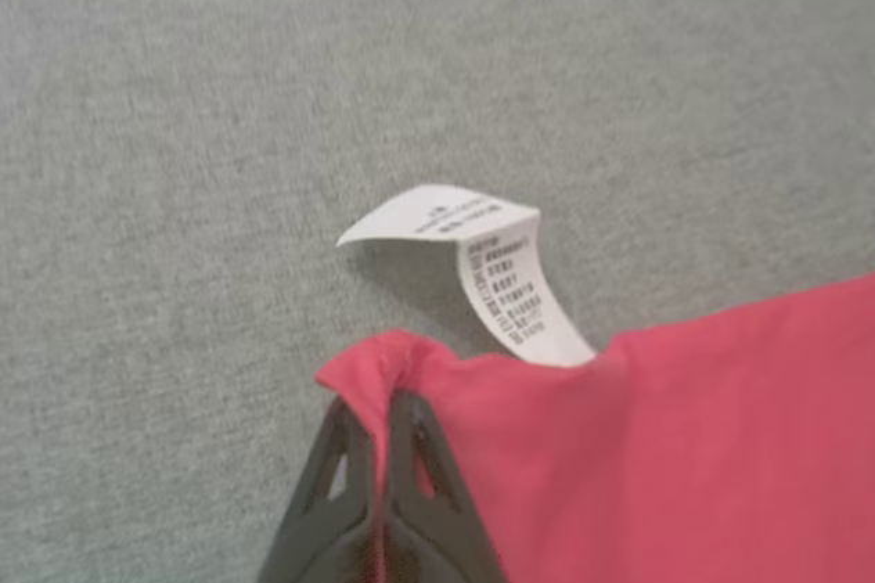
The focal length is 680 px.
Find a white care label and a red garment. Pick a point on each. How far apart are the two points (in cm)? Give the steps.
White care label: at (447, 213), depth ~ 13.6 cm
Red garment: at (871, 511), depth ~ 12.6 cm
Difference across the image ~ 9.8 cm
Depth difference = 13.6 - 12.6 = 1.0 cm
Total distance = sqrt(difference across the image**2 + depth difference**2) = sqrt(9.8**2 + 1.0**2) = 9.9 cm
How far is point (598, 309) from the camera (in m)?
0.14
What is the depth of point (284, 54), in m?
0.16
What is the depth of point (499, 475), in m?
0.12
